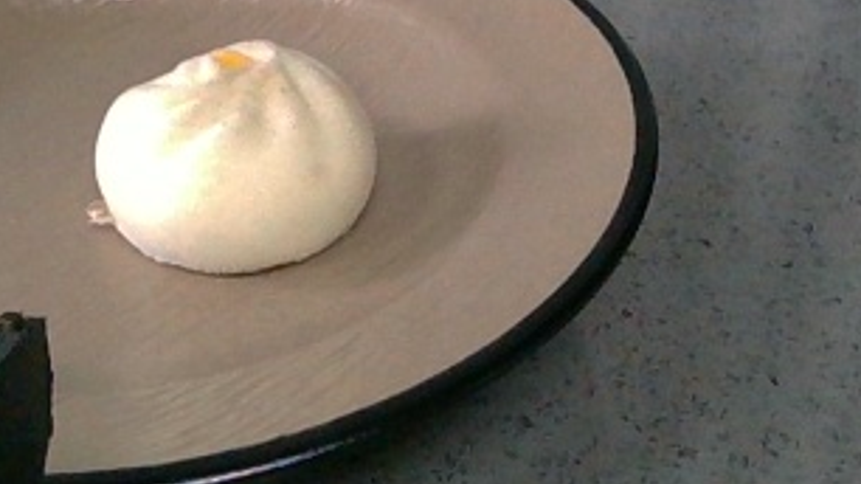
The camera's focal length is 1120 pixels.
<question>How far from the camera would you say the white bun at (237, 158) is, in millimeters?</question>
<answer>Approximately 226 mm.</answer>
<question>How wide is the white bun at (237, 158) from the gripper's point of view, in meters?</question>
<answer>Approximately 0.060 m.</answer>
